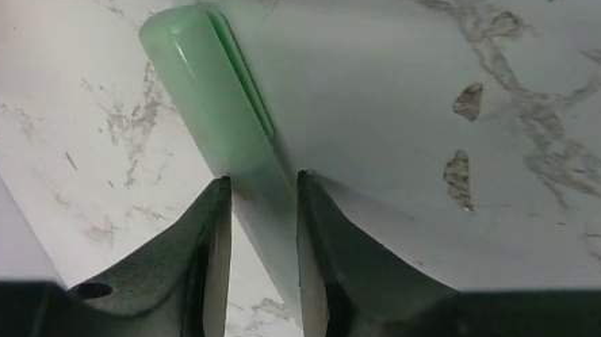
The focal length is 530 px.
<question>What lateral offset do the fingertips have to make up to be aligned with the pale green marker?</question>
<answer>Left 19 mm.</answer>
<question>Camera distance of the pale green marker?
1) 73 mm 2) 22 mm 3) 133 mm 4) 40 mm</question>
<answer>3</answer>
